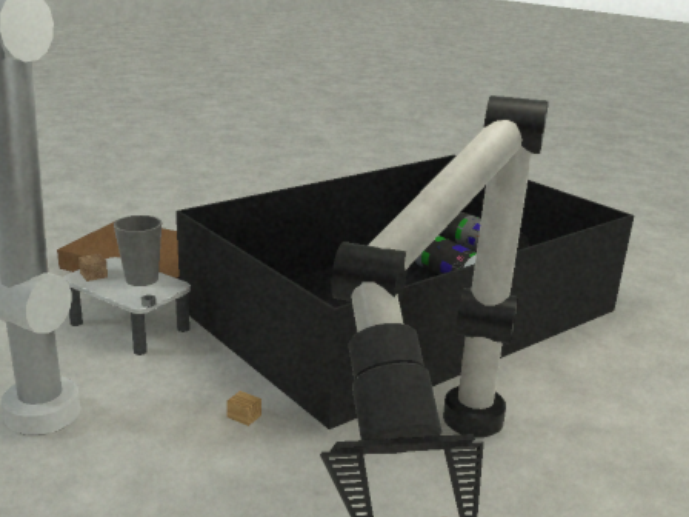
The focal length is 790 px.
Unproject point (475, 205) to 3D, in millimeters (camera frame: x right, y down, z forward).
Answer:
(251, -101, 1538)

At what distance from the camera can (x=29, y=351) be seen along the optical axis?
929mm

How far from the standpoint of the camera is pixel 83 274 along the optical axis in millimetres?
1193

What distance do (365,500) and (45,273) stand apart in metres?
0.478

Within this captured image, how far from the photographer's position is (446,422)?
1012 millimetres

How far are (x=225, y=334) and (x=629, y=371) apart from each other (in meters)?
0.594

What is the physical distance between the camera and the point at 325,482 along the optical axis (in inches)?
35.55

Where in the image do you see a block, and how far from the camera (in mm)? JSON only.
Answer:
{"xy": [243, 408], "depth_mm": 988}

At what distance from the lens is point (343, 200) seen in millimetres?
1417

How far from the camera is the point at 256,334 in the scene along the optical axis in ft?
3.595

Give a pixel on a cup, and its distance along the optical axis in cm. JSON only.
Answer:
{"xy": [139, 248], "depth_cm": 114.6}

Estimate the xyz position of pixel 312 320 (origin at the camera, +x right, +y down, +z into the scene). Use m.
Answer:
(-0.039, 0.077, 0.971)

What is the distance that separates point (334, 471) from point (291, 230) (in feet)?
2.392

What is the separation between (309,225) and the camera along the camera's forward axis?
138.7 centimetres

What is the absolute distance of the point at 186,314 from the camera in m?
1.204
